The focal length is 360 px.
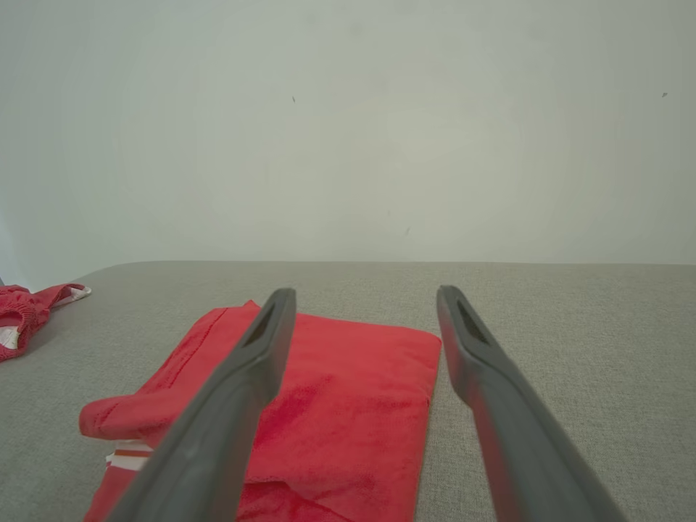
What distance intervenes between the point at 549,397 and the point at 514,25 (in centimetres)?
51.2

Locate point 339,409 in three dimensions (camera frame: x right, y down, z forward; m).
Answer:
(-0.005, 0.092, 0.215)

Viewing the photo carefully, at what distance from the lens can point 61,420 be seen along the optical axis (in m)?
0.30

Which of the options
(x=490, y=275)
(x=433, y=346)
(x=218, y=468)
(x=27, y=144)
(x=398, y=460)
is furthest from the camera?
(x=27, y=144)

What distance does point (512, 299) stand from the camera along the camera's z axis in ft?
1.18

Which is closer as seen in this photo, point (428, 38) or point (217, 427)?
point (217, 427)

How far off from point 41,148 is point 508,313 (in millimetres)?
1074

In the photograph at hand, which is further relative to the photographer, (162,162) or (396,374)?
(162,162)

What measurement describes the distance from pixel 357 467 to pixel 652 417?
197 mm

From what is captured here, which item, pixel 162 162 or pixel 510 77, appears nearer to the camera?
pixel 510 77

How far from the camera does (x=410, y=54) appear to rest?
0.56 metres

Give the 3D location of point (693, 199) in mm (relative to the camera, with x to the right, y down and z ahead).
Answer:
(518, -96, 486)

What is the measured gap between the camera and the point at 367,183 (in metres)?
0.65

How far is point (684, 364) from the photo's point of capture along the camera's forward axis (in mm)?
241

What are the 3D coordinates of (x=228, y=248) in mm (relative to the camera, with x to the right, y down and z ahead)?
(-259, -27, 805)

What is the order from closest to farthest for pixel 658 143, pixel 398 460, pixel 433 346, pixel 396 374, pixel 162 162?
pixel 398 460 < pixel 396 374 < pixel 433 346 < pixel 658 143 < pixel 162 162

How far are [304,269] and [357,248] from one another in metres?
0.20

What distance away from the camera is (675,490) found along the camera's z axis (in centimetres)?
16.5

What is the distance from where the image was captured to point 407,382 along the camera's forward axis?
0.770ft

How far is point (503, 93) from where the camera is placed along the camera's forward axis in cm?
53.1

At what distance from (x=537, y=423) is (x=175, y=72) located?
0.82 meters

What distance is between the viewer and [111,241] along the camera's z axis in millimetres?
918

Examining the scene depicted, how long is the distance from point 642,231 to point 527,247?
6.85 inches
